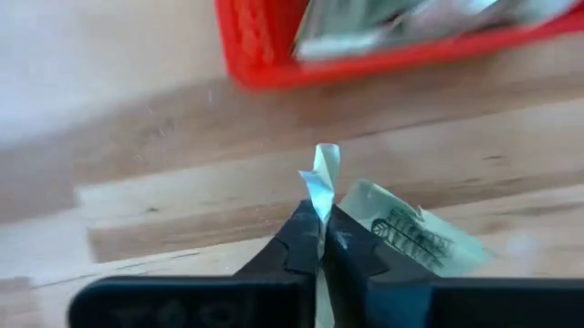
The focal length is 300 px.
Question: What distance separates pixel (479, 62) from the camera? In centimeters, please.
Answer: 14.7 centimeters

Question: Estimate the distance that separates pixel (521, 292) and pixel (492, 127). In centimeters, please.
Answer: 14.1 centimeters

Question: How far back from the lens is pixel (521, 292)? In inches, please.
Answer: 1.4 inches

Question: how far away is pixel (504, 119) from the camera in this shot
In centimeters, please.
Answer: 15.0 centimeters

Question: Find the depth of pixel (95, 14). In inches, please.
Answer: 5.9 inches

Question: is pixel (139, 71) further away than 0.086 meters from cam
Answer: Yes

